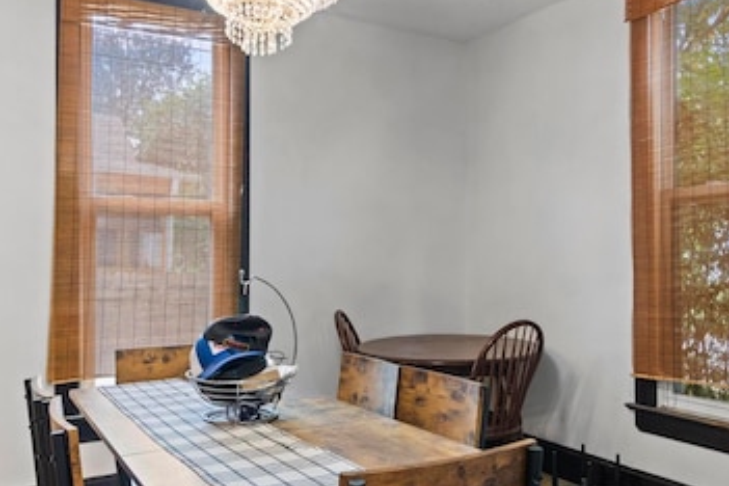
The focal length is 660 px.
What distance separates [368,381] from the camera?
2226 mm

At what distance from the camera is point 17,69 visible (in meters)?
3.14

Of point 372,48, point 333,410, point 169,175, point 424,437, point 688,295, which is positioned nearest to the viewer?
point 424,437

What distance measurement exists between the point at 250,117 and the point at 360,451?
2461 millimetres

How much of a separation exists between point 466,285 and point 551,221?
0.85 metres

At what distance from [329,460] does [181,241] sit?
216 centimetres

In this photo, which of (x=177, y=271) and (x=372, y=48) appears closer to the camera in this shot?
(x=177, y=271)

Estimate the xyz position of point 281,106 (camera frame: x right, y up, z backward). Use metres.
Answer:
(-0.46, 0.76, -3.76)

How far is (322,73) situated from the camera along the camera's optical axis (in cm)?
390

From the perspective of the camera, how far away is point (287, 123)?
12.4 ft

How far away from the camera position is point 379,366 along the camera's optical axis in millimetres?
2189

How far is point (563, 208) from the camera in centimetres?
361

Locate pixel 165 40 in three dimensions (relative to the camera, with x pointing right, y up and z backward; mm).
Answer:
(-1002, 1022, -3436)

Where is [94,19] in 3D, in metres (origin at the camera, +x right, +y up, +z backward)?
(-1.29, 1.07, -3.28)

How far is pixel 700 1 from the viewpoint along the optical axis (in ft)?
9.52

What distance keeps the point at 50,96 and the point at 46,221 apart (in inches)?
23.0

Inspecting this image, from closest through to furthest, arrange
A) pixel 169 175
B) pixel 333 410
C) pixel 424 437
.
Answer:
pixel 424 437
pixel 333 410
pixel 169 175

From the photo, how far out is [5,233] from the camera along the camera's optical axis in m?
3.10

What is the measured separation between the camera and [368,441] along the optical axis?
170 cm

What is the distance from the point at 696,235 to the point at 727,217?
0.54ft

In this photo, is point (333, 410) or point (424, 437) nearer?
point (424, 437)

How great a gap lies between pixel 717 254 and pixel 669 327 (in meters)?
0.40

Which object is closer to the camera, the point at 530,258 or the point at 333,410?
the point at 333,410
